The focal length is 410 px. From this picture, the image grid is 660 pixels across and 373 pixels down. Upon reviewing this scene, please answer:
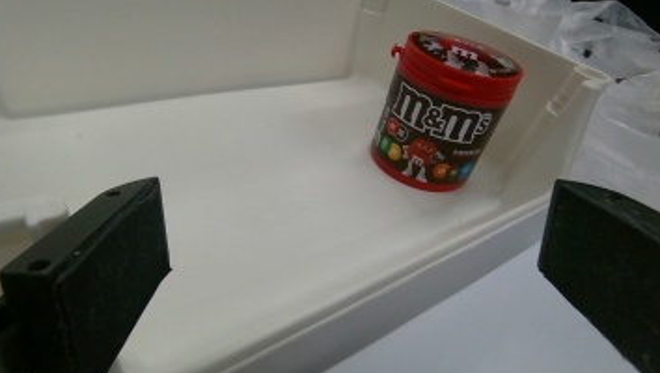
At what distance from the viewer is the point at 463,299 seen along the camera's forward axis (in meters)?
0.188

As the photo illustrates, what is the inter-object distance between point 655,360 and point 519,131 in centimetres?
20.5

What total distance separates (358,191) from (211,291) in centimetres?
10.5

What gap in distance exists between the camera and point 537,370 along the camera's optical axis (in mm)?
167

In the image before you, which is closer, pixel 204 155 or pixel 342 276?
pixel 342 276

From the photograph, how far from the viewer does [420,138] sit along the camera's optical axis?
224 millimetres

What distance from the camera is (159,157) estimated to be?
215mm

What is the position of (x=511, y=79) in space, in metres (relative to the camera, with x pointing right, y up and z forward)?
(0.091, 0.054, 0.206)

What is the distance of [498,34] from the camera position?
0.853ft

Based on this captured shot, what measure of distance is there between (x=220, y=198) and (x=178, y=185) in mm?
23

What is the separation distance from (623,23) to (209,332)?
43.1 cm

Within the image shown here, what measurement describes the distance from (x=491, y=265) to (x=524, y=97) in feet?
0.374

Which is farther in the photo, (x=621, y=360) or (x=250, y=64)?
(x=250, y=64)

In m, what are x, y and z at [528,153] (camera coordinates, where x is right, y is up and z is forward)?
(0.113, 0.019, 0.237)

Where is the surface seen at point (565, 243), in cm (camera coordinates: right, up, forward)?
(5.3, -1.3, 9.3)

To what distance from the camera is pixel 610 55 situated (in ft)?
1.163

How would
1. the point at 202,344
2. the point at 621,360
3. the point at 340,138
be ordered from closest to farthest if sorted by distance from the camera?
1. the point at 202,344
2. the point at 621,360
3. the point at 340,138

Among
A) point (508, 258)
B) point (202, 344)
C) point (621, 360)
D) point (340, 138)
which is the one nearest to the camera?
point (202, 344)

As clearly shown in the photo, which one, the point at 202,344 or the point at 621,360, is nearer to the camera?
the point at 202,344

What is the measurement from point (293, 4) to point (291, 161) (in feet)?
0.414

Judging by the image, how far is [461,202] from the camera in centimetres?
24.2

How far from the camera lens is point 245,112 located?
0.892 ft

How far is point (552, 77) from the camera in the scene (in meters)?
0.240
